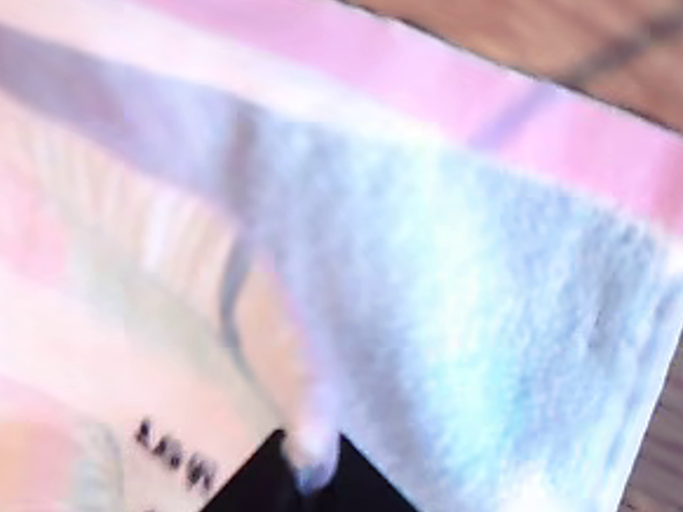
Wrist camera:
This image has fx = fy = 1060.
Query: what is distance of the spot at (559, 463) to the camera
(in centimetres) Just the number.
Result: 16.9
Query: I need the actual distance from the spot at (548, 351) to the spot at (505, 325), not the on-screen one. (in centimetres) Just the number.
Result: 0.7
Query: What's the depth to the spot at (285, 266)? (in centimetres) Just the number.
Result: 17.5
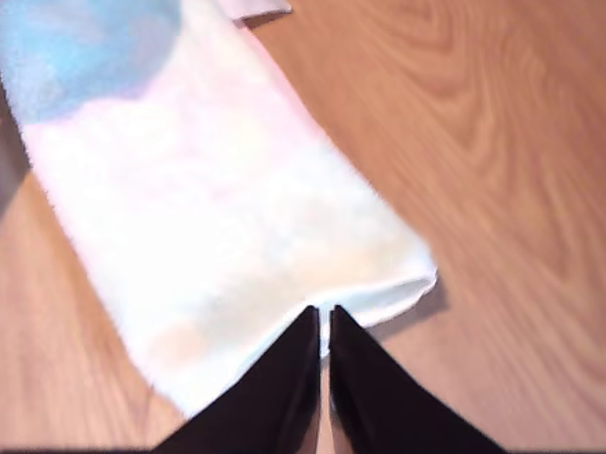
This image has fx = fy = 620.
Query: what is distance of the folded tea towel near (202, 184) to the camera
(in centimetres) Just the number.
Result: 27.9
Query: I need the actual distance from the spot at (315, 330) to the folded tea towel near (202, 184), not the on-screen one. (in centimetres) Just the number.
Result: 17.4
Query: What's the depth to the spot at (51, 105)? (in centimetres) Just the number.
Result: 29.1
